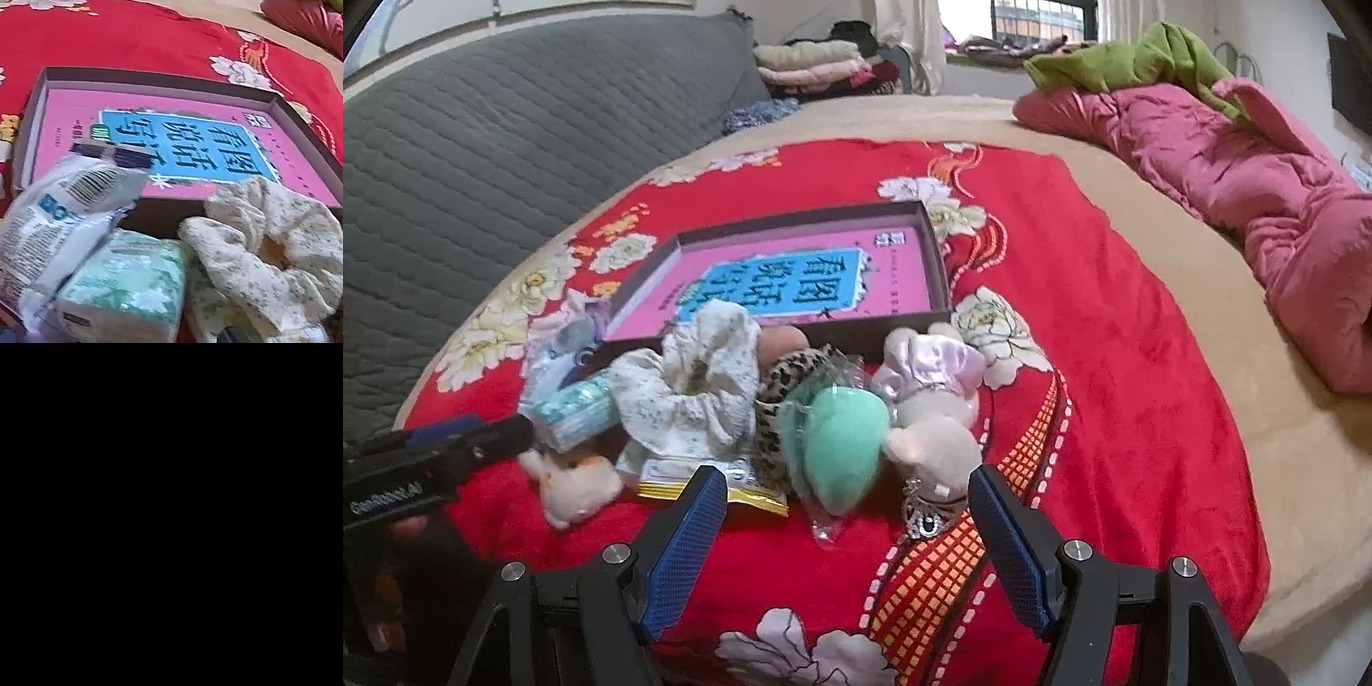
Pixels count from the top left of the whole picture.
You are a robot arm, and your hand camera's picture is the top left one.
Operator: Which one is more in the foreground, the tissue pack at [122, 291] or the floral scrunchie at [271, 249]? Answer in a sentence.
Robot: Looking at the tissue pack at [122, 291] and the floral scrunchie at [271, 249], what sits nearer the lens is the tissue pack.
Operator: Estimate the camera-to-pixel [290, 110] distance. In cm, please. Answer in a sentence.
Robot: Pixel [290, 110] is at a depth of 43.2 centimetres.
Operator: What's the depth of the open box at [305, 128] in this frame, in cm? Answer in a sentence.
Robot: Relative to the camera, the open box at [305, 128] sits at a depth of 40.0 centimetres.
